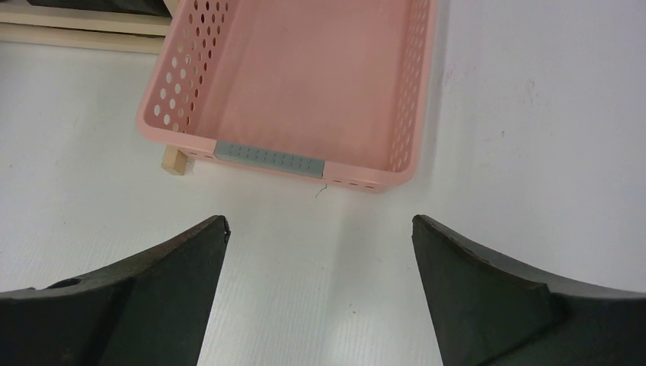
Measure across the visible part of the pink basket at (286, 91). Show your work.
Actual size ≈ 20.9 cm
Edge pixels: (155, 67), (426, 98)
Size in the image = √((426 - 155)² + (98 - 67)²) = 273 px
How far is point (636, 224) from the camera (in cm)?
30.9
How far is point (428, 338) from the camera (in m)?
0.280
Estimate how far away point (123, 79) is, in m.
0.343
